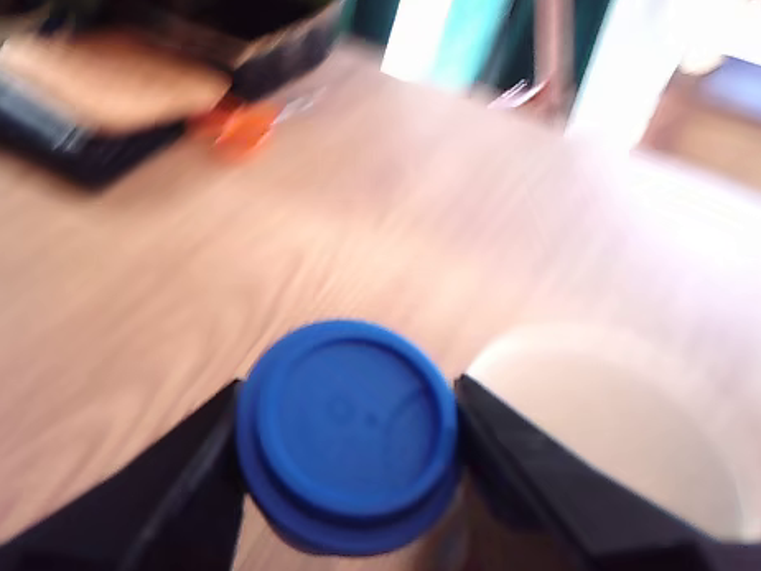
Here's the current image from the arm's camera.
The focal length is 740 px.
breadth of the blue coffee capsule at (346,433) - 0.031 metres
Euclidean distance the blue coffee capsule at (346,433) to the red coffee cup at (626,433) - 0.174 metres
